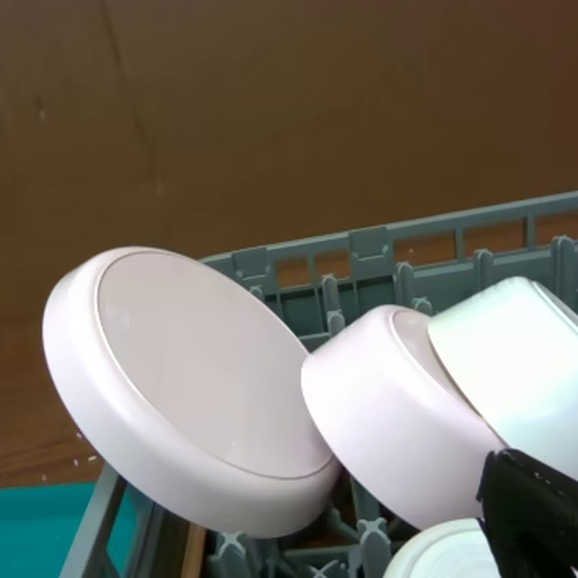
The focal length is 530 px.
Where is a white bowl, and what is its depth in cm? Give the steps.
Pixel: (175, 357)
Endpoints: (73, 270), (316, 513)
Apparent size = √((316 − 73)² + (513 − 270)²) = 344 px
Real size ≈ 16.7 cm
Depth = focal length × real size / apparent size = 530 × 16.7 / 344 = 25.7 cm
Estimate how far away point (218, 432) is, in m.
0.234
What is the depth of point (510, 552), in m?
0.085
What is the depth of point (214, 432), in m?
0.232
